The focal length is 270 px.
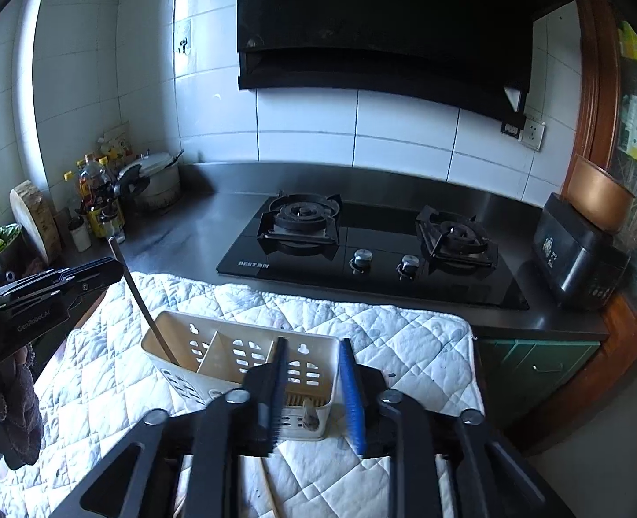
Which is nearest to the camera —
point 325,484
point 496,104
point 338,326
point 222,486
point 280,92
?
point 222,486

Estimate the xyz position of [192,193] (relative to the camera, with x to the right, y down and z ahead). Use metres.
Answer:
(-0.492, -0.267, 0.968)

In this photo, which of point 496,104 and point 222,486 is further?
point 496,104

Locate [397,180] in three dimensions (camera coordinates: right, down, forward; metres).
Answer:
(0.258, -0.260, 0.839)

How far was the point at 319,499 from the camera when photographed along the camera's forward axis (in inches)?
8.38

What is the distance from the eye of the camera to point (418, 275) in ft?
1.937

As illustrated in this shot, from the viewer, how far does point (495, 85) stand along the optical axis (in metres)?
0.565

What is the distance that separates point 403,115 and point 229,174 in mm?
630

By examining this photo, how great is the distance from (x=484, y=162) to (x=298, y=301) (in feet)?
2.573

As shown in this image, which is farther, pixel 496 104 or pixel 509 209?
pixel 509 209

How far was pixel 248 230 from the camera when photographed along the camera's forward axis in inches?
28.19

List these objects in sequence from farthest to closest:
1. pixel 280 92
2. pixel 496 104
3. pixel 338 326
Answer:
pixel 280 92, pixel 496 104, pixel 338 326

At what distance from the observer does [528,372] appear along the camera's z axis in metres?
0.521

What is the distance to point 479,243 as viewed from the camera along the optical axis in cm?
62.6

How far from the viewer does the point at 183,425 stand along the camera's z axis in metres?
0.060

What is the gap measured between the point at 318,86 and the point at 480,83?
19.27 inches

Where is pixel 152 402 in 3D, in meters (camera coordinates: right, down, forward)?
(-0.233, 0.199, 0.290)

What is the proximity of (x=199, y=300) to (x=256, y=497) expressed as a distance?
0.354 metres

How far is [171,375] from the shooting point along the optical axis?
22.7 cm

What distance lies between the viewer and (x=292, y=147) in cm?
86.1

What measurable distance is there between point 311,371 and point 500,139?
0.923m

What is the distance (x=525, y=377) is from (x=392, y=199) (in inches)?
27.60

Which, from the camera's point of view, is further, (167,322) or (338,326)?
(338,326)
